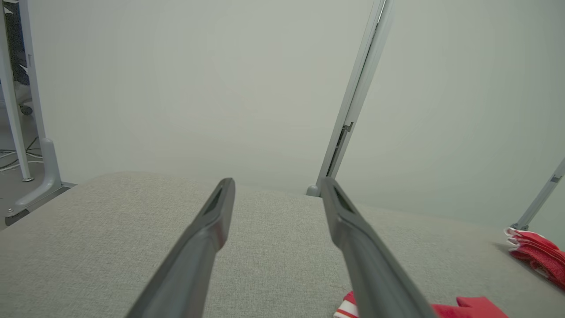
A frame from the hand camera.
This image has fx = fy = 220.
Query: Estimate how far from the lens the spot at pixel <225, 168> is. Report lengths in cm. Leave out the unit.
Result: 79.8
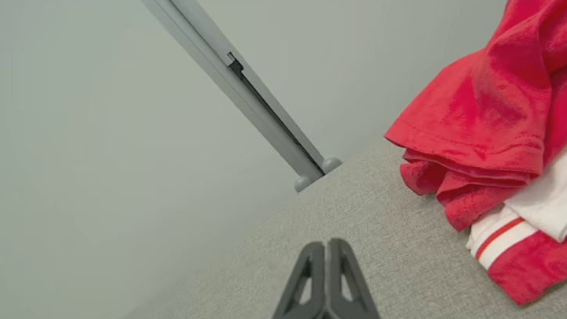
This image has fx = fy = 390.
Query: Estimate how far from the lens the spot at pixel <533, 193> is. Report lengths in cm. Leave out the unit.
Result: 18.2
